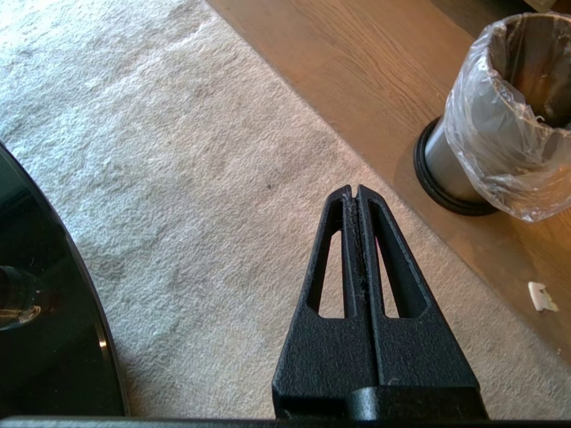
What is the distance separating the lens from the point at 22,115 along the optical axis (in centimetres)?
88.3

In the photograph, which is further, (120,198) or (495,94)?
(120,198)

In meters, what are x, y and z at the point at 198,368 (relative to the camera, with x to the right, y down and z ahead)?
(-0.151, 0.273, 0.691)

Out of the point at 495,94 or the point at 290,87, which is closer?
the point at 495,94

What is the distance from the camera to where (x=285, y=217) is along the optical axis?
777 millimetres

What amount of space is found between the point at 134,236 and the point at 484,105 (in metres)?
0.65

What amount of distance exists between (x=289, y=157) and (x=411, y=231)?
0.29m

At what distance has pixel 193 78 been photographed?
2.946 feet

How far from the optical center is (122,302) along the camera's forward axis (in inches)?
28.94

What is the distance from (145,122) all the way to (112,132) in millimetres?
70

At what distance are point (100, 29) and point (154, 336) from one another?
0.72m

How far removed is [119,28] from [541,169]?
3.096ft

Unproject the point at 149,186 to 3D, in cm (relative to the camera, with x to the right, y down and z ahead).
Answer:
(-27.2, -5.3, 81.1)

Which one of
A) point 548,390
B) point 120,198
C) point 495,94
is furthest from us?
point 120,198

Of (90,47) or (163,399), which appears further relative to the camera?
(90,47)

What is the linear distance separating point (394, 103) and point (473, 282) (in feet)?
1.40

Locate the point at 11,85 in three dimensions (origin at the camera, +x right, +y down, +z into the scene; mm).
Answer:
(-600, -282, 909)

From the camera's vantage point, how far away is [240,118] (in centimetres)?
85.8

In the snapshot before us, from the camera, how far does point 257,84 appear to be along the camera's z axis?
2.909ft

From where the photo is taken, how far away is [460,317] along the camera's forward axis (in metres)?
0.70

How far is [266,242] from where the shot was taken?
762 mm

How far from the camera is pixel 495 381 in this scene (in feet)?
2.15

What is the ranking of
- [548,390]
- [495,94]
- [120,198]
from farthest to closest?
[120,198], [548,390], [495,94]
